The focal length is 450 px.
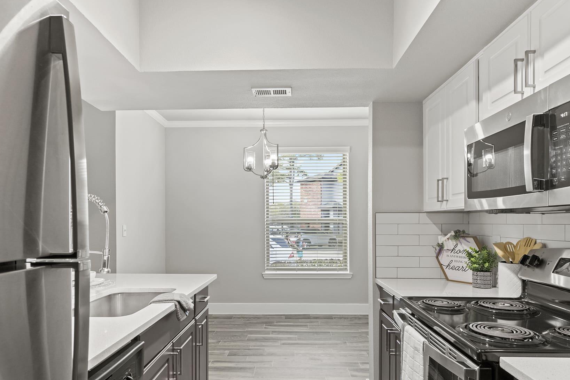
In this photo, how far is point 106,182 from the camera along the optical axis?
387 cm

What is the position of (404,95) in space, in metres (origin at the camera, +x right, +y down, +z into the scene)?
(0.80, -0.63, 3.15)

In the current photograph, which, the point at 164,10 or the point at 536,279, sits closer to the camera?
the point at 536,279

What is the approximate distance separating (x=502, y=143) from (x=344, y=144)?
430 centimetres

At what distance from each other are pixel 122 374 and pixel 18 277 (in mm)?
900

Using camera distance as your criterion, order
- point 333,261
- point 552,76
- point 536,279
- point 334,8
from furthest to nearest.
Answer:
1. point 333,261
2. point 334,8
3. point 536,279
4. point 552,76

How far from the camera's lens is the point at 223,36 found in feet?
8.29

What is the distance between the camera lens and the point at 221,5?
2.54 m

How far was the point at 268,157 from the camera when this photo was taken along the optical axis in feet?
15.5

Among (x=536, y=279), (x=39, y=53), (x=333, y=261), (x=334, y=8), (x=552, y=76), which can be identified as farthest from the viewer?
(x=333, y=261)

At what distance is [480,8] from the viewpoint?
1893 millimetres

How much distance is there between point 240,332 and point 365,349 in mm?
1457

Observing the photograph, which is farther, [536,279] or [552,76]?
[536,279]

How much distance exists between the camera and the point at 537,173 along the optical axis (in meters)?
1.57

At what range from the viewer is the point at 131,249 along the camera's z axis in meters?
4.55

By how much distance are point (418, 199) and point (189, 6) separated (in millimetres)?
1947

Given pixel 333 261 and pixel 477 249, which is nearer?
pixel 477 249

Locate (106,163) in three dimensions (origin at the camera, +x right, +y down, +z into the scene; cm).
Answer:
(-153, -22, 388)

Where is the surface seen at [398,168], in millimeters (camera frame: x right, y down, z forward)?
(803, -144, 3256)

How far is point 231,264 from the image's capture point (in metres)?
6.04

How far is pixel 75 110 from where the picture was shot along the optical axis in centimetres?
78

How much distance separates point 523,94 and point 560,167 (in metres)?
0.45

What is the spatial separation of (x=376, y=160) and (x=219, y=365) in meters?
2.27
